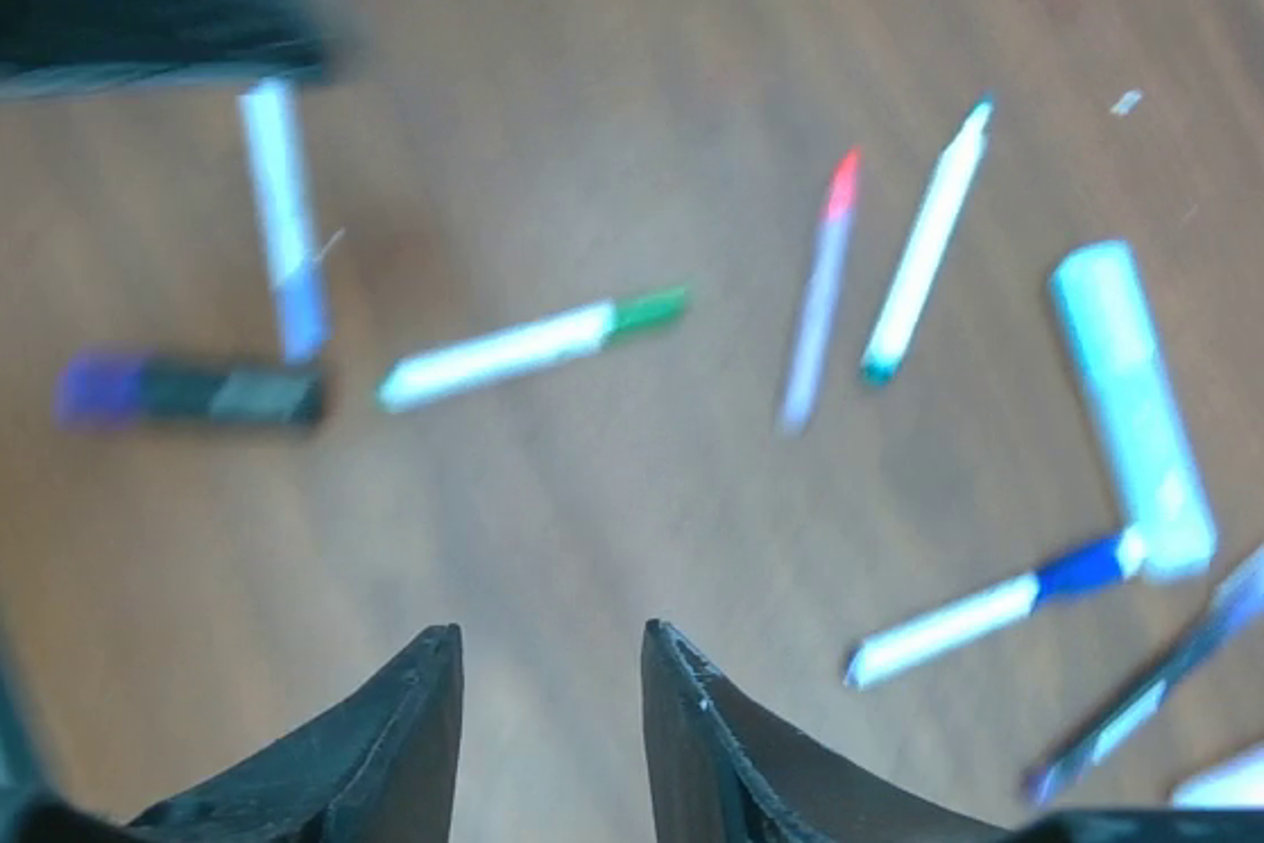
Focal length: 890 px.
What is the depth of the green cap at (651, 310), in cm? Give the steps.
Physical size: about 2.9 cm
Endpoints: (615, 323), (688, 298)
Apparent size = sqrt((688 - 615)^2 + (323 - 298)^2) = 77 px
Depth = focal length * physical size / apparent size = 890 * 2.9 / 77 = 33.5 cm
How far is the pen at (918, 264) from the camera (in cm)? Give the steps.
Physical size: about 11.4 cm
Endpoints: (873, 380), (983, 97)
Apparent size = sqrt((983 - 873)^2 + (380 - 97)^2) = 304 px
Depth = focal length * physical size / apparent size = 890 * 11.4 / 304 = 33.4 cm
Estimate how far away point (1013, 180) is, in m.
0.328
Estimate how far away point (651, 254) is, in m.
0.343
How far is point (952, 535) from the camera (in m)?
0.328
